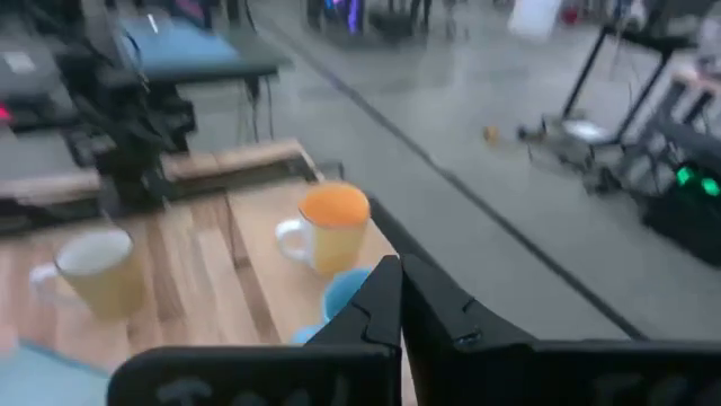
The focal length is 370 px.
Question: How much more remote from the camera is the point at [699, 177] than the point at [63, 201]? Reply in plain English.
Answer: About 1.40 m.

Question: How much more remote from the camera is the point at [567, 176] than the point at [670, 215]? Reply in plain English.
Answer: About 0.49 m.

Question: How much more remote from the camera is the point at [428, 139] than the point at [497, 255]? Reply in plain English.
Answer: About 0.95 m.

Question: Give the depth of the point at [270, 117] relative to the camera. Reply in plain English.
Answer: The depth is 2.98 m.

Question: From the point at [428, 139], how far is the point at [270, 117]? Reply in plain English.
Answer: That's roughly 1.29 m.

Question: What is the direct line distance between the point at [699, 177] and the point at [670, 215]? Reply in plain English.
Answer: Roughly 0.28 m in a straight line.

